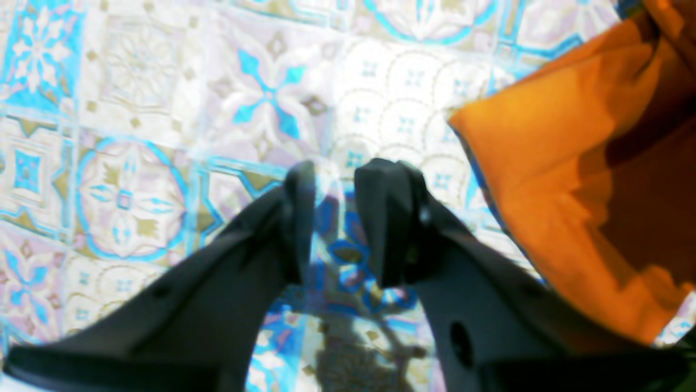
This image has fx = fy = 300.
(1) Say which is more distant from the camera: pixel (100,73) or pixel (673,139). Tell me briefly.
Solution: pixel (100,73)
(2) I wonder if pixel (538,144) is further away from the camera than pixel (324,260).
Solution: No
(3) How far away does pixel (579,108) sit from the point where this was shot? Answer in a sentence.
Solution: Pixel (579,108) sits about 6.5 in away.
(4) which is deeper pixel (24,266) or pixel (458,98)
Tell me briefly.
Solution: Farther: pixel (24,266)
